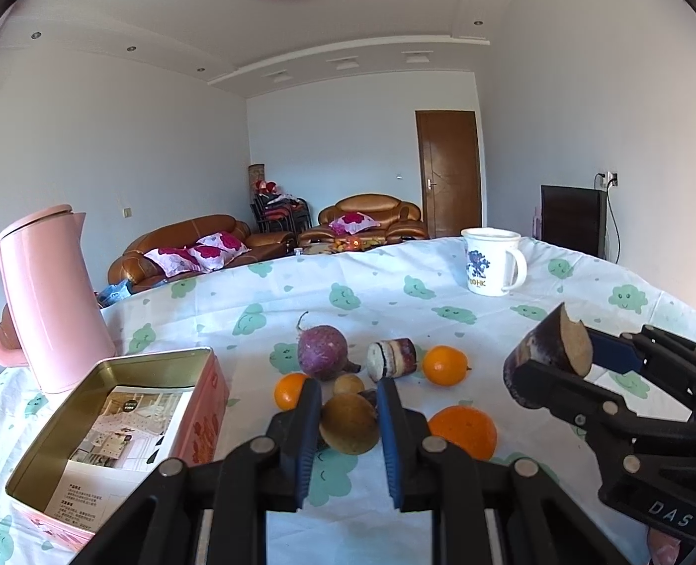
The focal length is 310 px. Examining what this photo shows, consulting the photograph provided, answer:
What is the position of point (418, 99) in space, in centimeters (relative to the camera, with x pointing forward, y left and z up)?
(380.0, -102.1, 272.2)

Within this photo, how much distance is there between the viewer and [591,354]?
0.368ft

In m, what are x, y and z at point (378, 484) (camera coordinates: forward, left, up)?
(0.157, -0.019, -0.124)

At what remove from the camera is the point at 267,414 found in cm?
23.0

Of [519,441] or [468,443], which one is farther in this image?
[519,441]

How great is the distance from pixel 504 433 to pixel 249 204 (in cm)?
478.5

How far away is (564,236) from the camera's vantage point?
1559mm

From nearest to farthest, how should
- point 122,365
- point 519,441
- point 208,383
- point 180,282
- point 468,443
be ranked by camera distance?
point 468,443 → point 519,441 → point 208,383 → point 122,365 → point 180,282

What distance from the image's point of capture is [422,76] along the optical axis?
144.75 inches

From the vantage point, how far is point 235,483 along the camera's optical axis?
5.7cm

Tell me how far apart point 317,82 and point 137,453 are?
16.404ft

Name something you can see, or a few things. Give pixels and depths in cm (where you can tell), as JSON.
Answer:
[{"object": "purple round root", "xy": [321, 352], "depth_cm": 25.6}, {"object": "open gold tin", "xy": [109, 418], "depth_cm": 21.1}, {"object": "pink kettle", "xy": [42, 299]}, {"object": "white mug", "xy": [492, 268], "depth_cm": 42.6}, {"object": "small brown fruit", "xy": [349, 383], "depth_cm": 23.2}, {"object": "round brown fruit", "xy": [349, 430], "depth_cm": 10.6}]

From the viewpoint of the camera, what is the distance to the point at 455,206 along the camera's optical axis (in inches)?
164.79

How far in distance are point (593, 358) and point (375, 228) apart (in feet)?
11.68

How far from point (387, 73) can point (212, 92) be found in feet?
8.29

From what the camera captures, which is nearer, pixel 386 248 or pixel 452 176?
pixel 386 248

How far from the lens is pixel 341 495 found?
151mm

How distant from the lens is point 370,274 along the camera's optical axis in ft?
1.63
